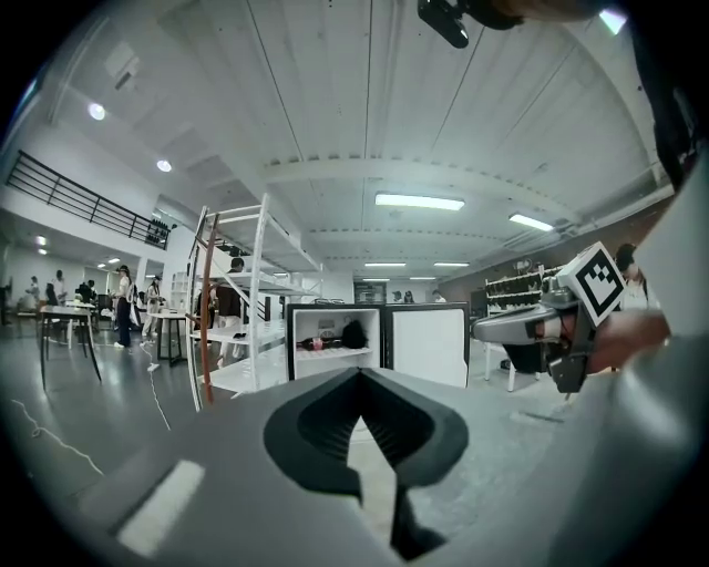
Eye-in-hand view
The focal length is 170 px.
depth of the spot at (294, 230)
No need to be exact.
It's 3.0 m away.

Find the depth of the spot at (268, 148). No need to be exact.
The camera is 1.4 m from the spot at (268, 148).

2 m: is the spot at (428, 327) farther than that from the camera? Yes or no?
No.

